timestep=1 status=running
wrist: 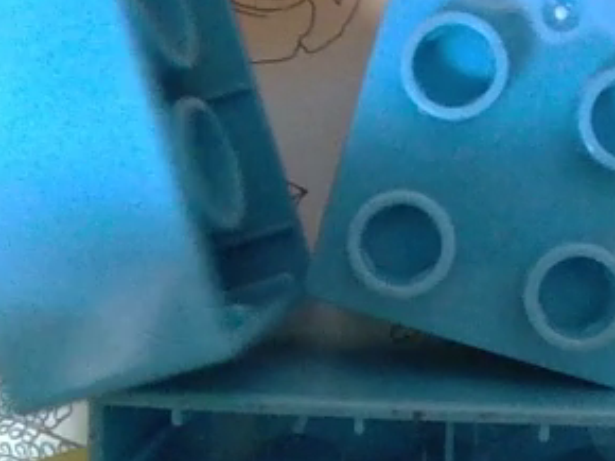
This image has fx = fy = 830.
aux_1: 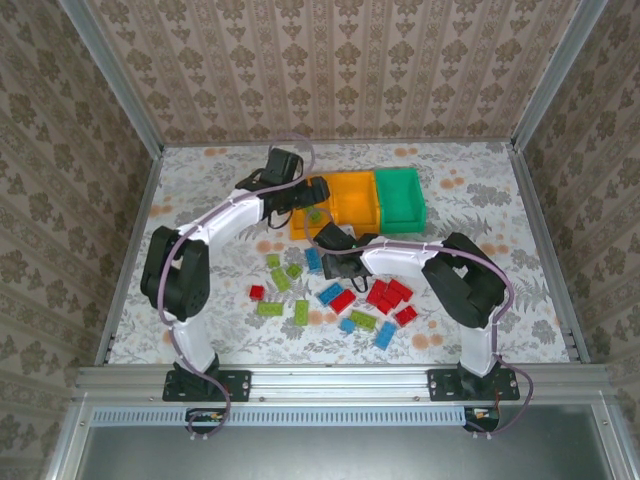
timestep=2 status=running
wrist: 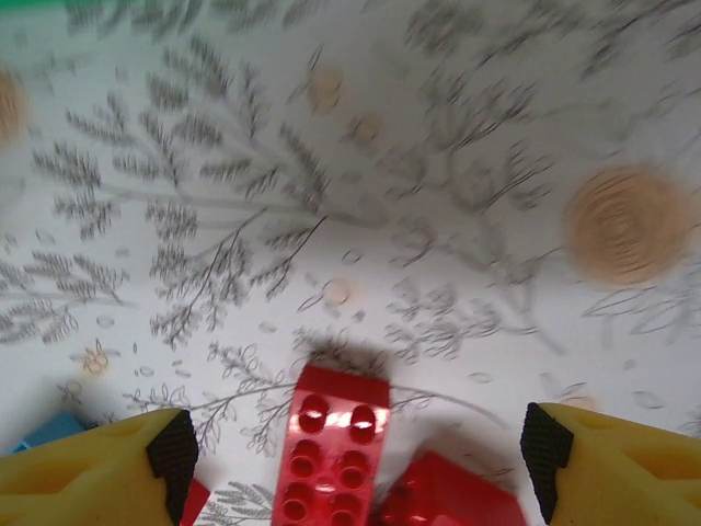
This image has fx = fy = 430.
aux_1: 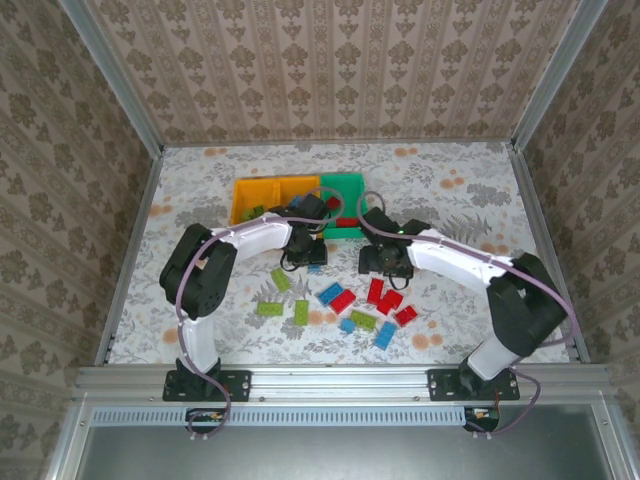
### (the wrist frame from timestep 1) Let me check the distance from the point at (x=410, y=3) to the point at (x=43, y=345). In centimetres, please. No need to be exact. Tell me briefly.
About 4 centimetres.

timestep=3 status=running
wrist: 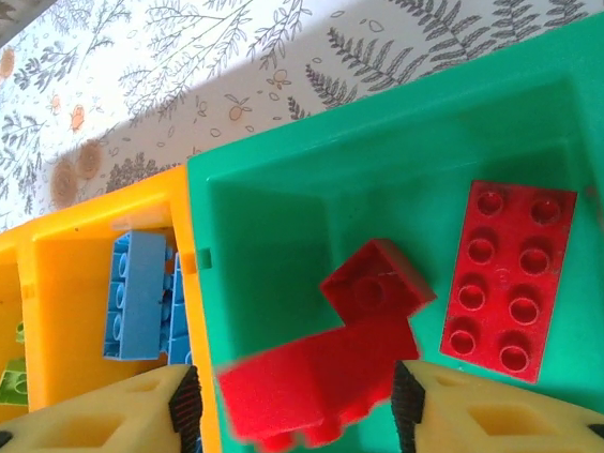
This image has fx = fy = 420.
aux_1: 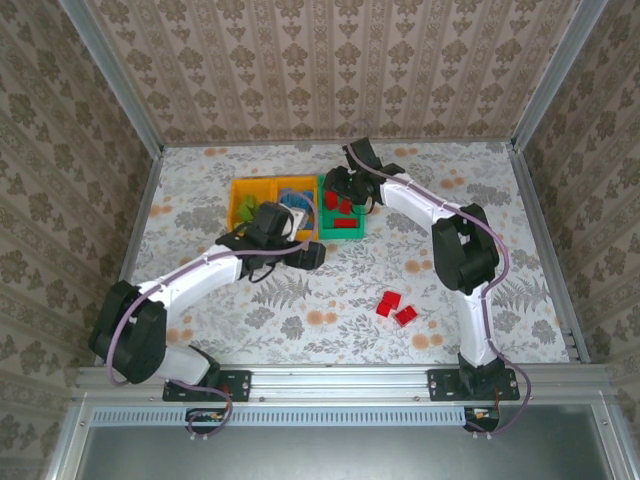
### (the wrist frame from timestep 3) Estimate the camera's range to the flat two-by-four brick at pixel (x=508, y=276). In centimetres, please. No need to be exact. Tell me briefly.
14 centimetres from the camera.

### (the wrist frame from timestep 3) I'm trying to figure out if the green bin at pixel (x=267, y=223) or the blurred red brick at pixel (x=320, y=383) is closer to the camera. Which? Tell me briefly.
The blurred red brick is nearer.

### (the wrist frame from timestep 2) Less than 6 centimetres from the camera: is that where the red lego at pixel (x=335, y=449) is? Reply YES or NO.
NO.

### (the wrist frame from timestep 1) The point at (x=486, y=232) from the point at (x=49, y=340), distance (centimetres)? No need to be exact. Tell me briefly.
approx 4 centimetres

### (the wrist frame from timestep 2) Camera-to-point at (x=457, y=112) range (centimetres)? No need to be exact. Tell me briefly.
Maybe 14 centimetres.

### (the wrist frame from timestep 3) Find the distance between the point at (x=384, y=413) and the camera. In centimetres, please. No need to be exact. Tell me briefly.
Depth: 18 centimetres.

